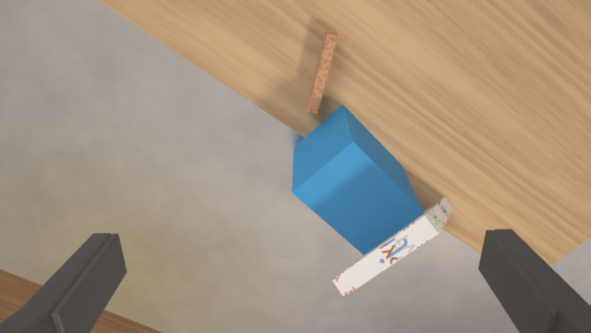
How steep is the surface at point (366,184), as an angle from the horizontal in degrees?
0 deg
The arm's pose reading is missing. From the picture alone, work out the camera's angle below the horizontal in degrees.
62 deg
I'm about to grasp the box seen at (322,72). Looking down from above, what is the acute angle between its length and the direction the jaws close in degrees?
76 deg
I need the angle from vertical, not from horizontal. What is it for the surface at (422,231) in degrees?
54 deg
